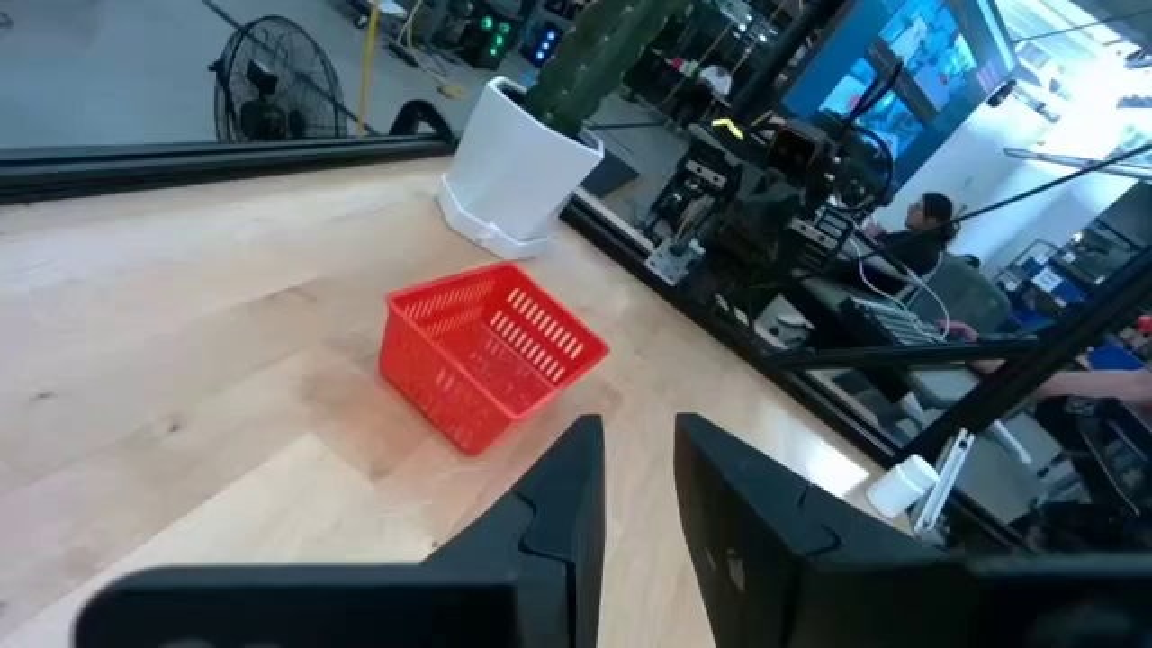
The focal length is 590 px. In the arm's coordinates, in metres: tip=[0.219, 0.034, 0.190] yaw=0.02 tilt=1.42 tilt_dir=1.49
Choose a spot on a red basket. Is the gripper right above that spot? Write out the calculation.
Red basket: pixel (486, 350)
Going straight down, the gripper lands: below the image
Gap right in the image: about 0.026 m
Gap up in the image: about 0.310 m
Image right, in the arm's axes = (cos(yaw), sin(yaw)) = (cos(0.02), sin(0.02)) = (1.000, 0.020)
Image up, in the arm's axes = (-sin(yaw), cos(yaw)) = (-0.020, 1.000)
Move = gap right * image right + gap up * image up = 0.026 * (1.000, 0.020) + 0.310 * (-0.020, 1.000) = (0.020, 0.311) m
Target = tip + move = (0.219, 0.034) + (0.020, 0.311) = (0.239, 0.345) m
Length of the move = sqrt(0.020^2 + 0.311^2) = 0.312 m
Lined up (within 0.02 m)? 0.312 >= 0.02, so no
